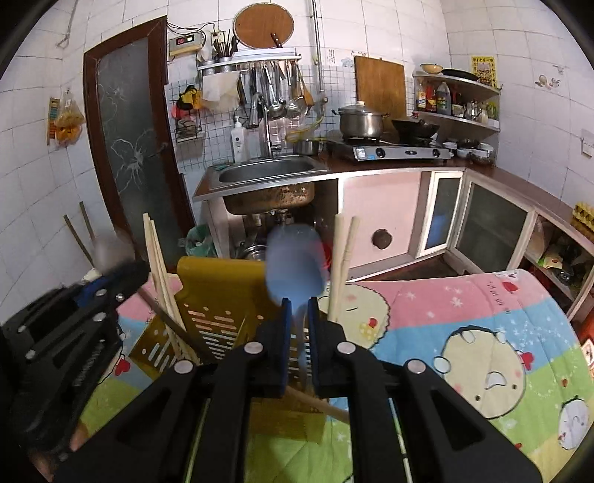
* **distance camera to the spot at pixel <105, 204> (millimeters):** 1173
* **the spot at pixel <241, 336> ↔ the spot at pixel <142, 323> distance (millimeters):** 246
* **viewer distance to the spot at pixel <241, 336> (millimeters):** 175
